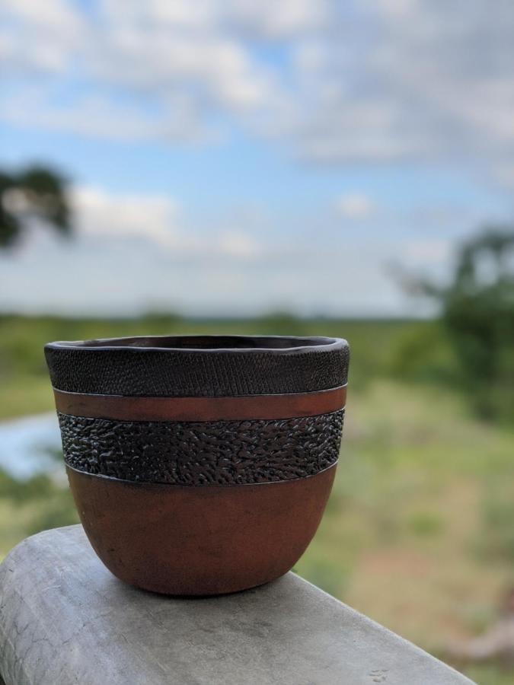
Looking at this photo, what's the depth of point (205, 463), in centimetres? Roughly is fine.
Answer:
approximately 46 cm
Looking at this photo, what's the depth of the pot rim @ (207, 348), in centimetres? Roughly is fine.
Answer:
approximately 58 cm
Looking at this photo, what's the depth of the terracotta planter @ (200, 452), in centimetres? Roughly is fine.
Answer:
approximately 45 cm
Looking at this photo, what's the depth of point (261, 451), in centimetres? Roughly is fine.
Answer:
approximately 46 cm
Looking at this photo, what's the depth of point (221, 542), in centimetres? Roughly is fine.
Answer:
approximately 47 cm
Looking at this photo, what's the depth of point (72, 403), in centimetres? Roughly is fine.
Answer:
approximately 48 cm
